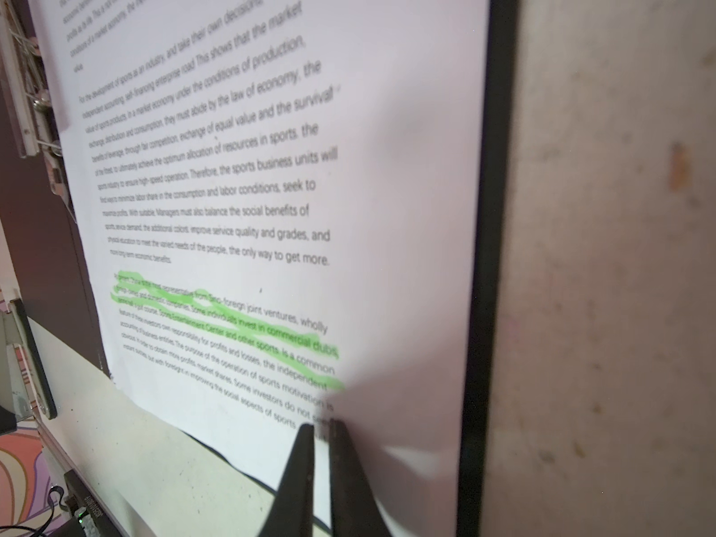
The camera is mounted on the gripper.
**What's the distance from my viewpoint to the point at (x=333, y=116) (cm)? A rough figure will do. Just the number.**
7

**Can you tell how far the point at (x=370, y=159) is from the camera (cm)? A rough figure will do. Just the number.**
7

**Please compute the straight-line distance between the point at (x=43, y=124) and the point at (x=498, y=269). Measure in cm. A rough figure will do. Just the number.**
23

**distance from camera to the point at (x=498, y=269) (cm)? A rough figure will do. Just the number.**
6

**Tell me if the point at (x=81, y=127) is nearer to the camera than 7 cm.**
No

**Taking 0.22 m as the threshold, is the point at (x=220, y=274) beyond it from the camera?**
No

